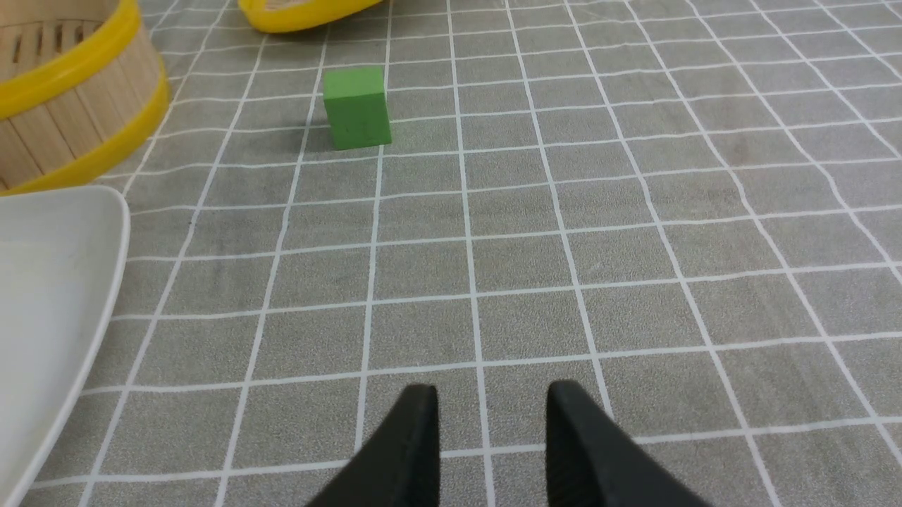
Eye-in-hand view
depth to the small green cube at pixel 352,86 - 35.3 cm
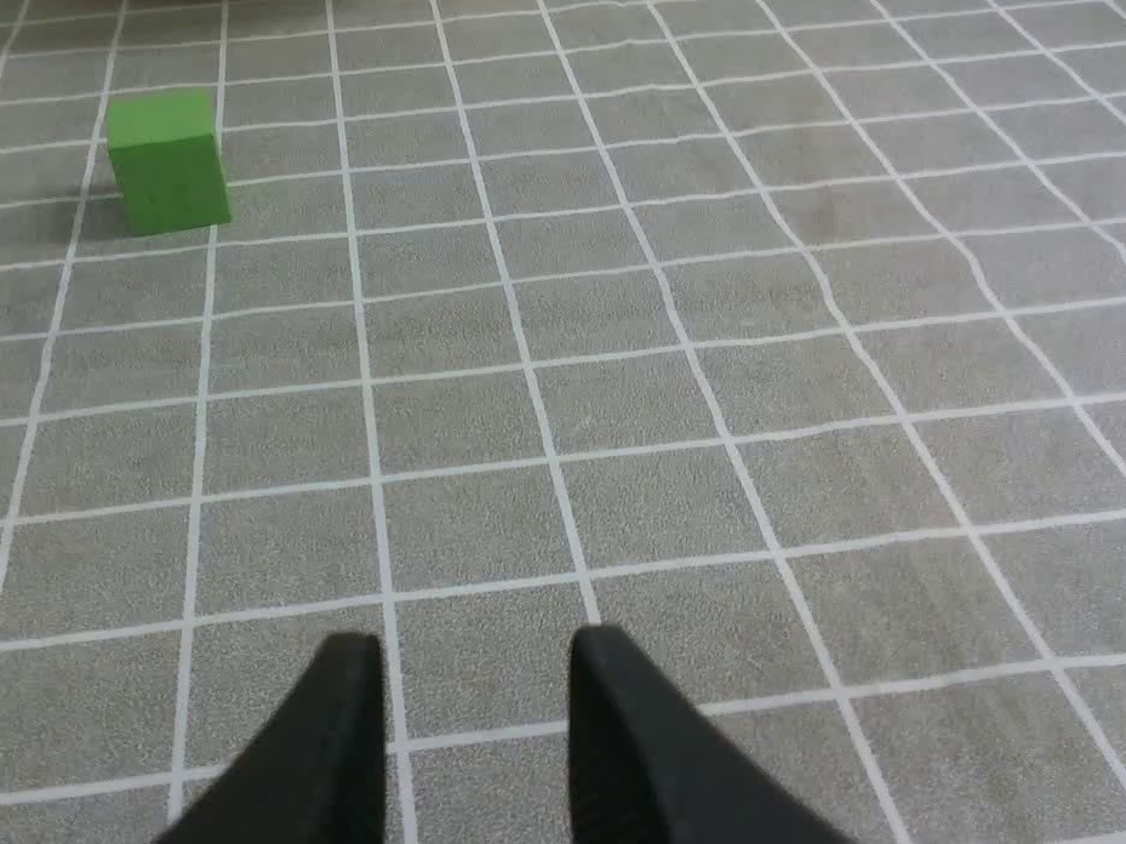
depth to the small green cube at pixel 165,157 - 34.9 cm
